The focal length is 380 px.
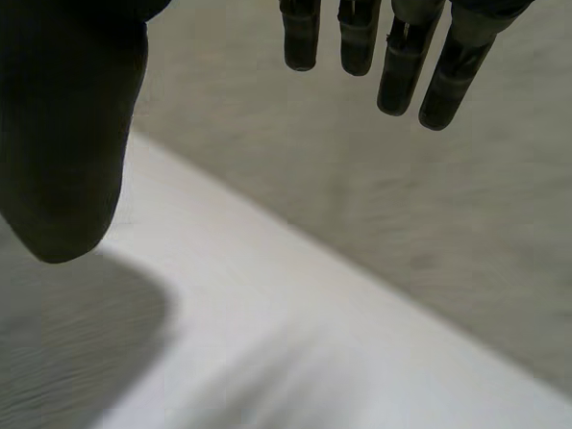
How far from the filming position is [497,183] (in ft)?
1.805

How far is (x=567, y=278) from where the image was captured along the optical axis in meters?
0.522

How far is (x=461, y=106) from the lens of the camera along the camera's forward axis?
560mm

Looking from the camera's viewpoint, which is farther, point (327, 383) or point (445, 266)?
point (445, 266)

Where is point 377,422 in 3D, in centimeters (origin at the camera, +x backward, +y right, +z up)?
(-33.4, 8.0, -18.2)

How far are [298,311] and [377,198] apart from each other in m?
0.285

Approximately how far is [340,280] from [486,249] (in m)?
0.228

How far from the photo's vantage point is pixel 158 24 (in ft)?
2.779

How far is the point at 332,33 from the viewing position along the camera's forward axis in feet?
2.115

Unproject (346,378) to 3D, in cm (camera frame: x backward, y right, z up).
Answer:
(-37.2, 5.9, -16.0)

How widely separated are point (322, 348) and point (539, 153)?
0.404 metres

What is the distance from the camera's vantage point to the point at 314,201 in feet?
2.304

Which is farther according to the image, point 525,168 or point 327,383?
point 525,168

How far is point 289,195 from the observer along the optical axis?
0.727 m

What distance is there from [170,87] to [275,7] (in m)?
0.304

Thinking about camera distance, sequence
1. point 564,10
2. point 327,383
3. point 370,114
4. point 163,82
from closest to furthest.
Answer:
point 327,383, point 564,10, point 370,114, point 163,82

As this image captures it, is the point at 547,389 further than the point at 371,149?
No

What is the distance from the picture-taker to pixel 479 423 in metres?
0.378

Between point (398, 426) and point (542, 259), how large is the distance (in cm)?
35.0

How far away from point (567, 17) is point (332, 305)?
0.483 metres

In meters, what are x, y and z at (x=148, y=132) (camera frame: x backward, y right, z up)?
(-0.845, -0.309, 0.185)

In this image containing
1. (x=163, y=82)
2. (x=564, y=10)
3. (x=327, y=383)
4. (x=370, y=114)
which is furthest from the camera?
(x=163, y=82)

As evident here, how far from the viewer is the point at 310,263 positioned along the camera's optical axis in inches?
21.96
